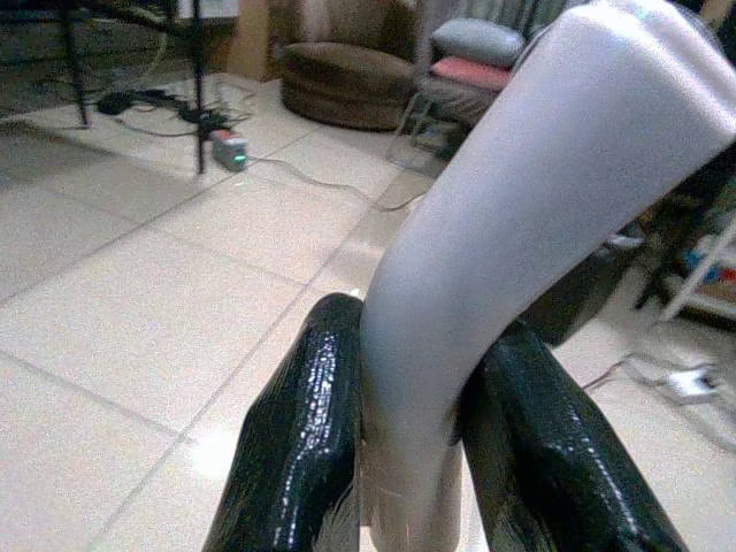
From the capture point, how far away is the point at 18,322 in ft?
3.010

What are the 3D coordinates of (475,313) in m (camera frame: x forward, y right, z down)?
(0.066, 0.016, 0.006)

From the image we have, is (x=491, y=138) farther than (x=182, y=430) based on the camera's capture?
No

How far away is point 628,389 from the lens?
3.420 feet

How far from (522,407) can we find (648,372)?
4.092ft

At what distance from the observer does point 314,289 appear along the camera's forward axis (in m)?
1.149

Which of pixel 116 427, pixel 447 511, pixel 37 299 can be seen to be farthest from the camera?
pixel 37 299

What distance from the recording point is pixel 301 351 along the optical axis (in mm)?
68

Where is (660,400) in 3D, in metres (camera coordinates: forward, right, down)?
(1.028, 0.656, 0.290)

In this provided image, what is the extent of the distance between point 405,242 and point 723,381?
54.25 inches

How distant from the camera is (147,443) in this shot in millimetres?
775

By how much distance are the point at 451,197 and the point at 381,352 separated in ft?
0.085

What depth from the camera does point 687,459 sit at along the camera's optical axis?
0.905 m

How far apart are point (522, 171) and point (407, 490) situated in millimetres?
62

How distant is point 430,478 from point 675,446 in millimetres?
1086

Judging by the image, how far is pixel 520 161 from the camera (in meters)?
0.061

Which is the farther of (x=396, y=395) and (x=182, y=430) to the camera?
(x=182, y=430)

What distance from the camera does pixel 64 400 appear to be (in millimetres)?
808

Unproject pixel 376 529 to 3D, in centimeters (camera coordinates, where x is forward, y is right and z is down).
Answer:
(9.7, 0.2, 5.4)

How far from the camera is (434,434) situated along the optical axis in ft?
0.259

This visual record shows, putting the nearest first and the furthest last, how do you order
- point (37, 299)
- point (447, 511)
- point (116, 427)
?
point (447, 511), point (116, 427), point (37, 299)

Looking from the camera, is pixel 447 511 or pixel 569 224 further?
pixel 447 511
